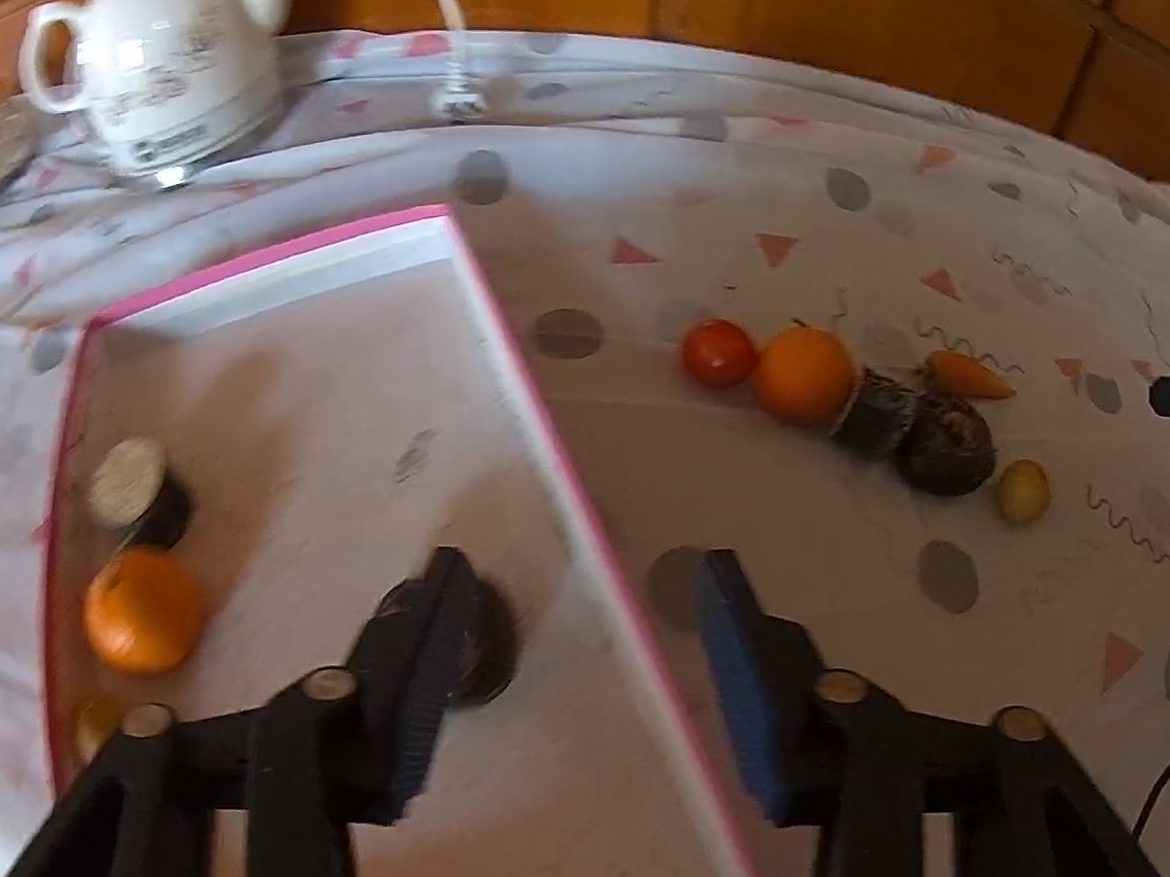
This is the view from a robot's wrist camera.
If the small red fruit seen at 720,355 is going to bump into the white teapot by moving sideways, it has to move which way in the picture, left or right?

Left

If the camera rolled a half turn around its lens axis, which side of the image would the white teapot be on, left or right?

Right

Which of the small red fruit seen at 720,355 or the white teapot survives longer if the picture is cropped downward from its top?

The small red fruit

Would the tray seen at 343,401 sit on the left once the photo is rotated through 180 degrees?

No

